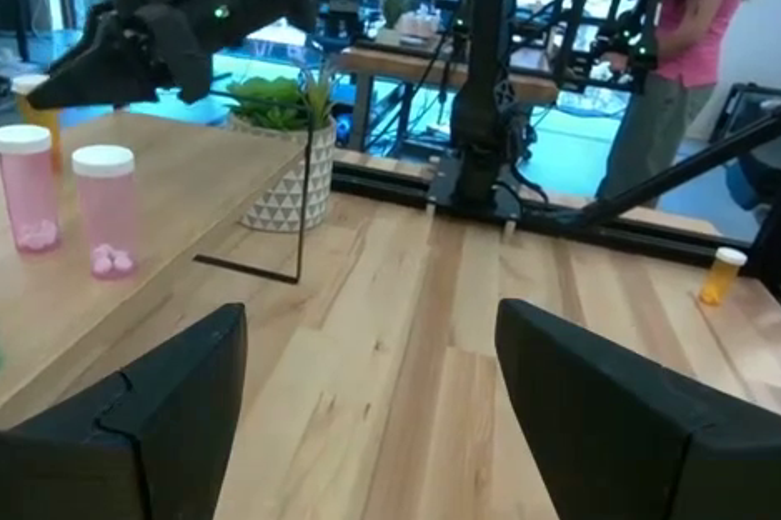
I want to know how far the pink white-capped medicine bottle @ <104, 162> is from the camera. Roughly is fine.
Looks like 0.24 metres.
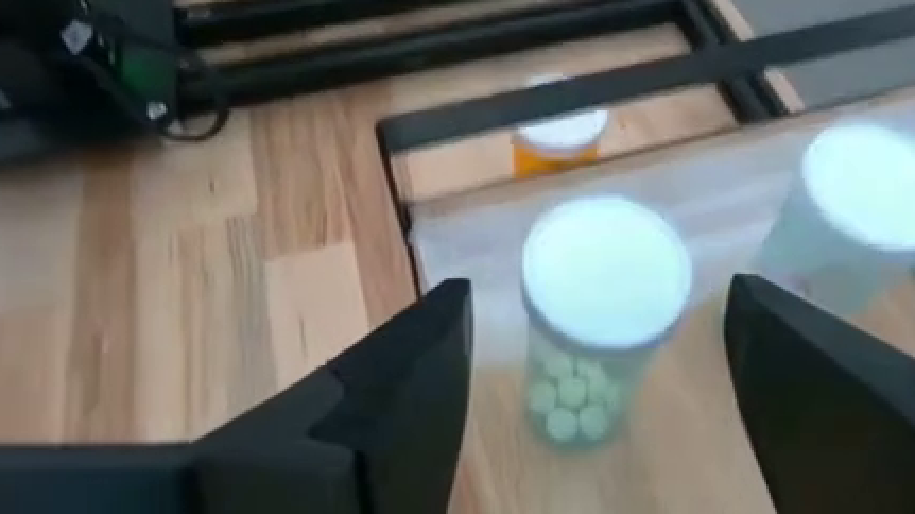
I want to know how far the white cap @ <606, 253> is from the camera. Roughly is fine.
Looks like 0.10 metres.
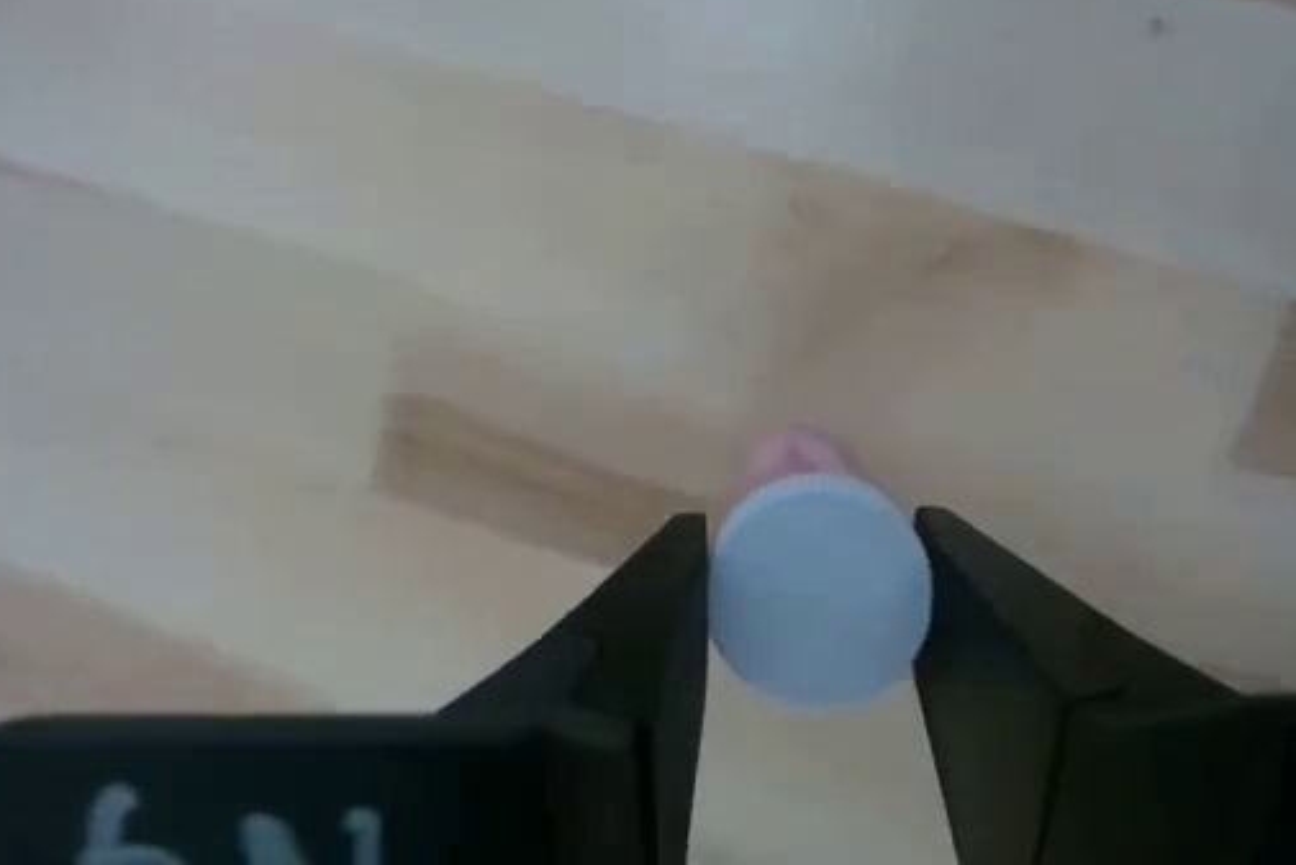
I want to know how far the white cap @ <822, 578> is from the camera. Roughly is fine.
Looks like 0.09 metres.
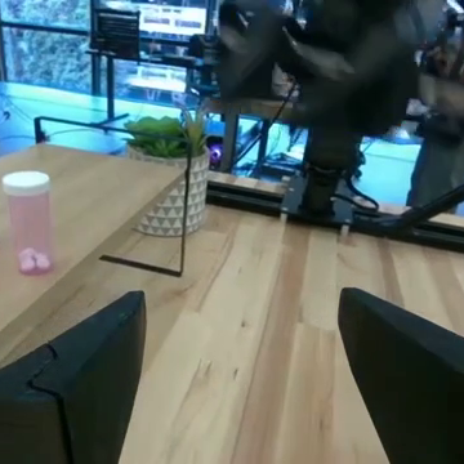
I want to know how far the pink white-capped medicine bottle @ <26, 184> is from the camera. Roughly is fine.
Looks like 0.24 metres.
